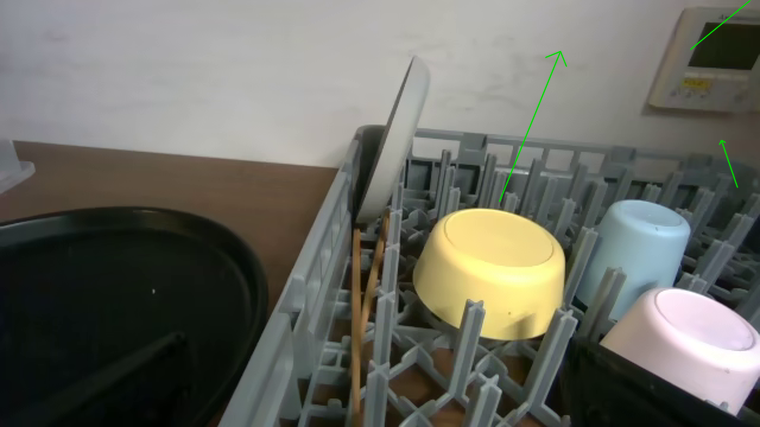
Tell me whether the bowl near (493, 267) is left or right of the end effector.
right
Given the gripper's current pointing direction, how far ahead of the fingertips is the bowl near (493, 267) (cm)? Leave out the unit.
14.8
